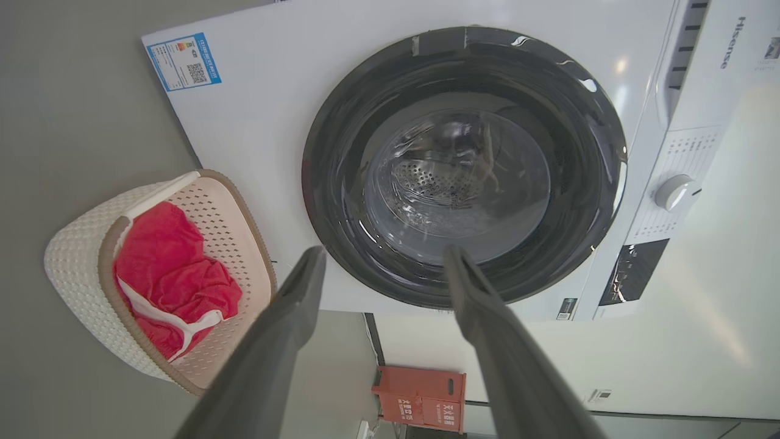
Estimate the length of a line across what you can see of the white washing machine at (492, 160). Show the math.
Actual size ≈ 87.1 cm
Opposite edges: (200, 160), (710, 160)
Size in the image = 710 - 200 = 510 px
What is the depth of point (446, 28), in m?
0.376
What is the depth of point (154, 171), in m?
0.503
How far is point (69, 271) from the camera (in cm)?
32.3
